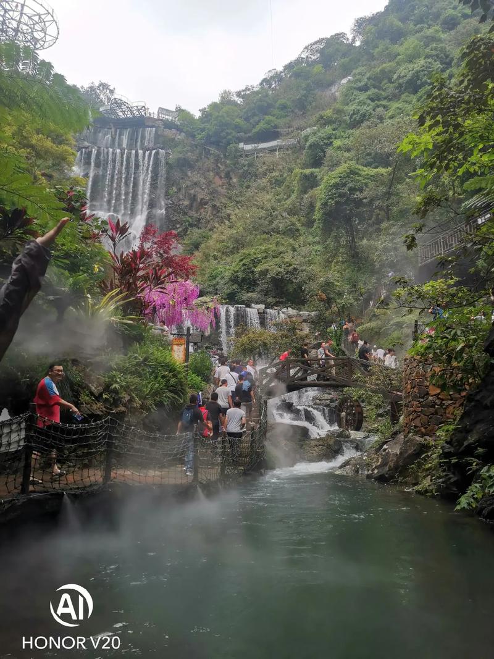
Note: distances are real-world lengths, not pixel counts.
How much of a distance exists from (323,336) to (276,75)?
64.4 metres

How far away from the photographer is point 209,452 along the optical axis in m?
9.20

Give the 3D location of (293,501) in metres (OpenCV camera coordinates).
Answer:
(0.94, 3.52, 9.73)

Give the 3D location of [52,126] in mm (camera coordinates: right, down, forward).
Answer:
(-2516, -2632, 6164)

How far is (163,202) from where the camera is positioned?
49500 millimetres

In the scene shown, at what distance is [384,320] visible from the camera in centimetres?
2836

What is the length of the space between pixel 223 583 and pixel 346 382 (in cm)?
1443

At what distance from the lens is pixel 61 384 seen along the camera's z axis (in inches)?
336

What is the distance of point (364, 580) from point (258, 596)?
132cm

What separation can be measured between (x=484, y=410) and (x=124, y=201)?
4544cm

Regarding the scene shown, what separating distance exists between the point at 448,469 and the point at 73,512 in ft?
22.4

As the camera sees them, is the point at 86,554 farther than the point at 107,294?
No

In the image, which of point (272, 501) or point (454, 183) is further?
point (454, 183)

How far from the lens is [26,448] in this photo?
5547 mm

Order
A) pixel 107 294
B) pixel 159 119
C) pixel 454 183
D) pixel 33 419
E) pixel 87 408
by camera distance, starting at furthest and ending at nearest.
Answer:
pixel 159 119 > pixel 454 183 > pixel 107 294 > pixel 87 408 > pixel 33 419

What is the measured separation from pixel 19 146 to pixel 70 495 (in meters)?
22.7

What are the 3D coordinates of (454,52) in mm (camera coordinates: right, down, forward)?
(20061, -26767, 45938)

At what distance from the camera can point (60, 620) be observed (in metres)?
4.04

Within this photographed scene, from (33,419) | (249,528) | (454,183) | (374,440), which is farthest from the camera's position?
(454,183)

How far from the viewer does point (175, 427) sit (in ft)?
37.8

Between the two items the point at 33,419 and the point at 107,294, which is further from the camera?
the point at 107,294

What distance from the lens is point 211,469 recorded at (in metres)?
9.43

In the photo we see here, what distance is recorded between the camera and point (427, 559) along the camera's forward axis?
6160mm
